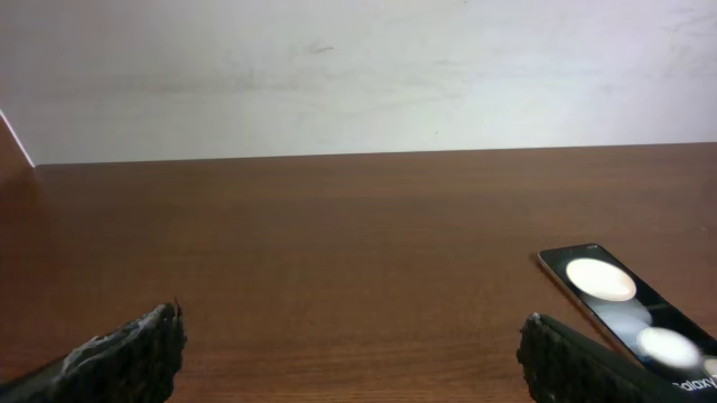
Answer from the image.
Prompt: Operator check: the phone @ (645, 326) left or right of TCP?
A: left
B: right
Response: B: right

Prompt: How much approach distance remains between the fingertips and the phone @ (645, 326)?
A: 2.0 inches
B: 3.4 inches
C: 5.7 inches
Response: C: 5.7 inches

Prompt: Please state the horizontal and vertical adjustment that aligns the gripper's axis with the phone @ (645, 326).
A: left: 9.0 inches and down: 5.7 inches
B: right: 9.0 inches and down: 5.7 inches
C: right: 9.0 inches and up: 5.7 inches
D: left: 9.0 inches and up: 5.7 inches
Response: B: right: 9.0 inches and down: 5.7 inches

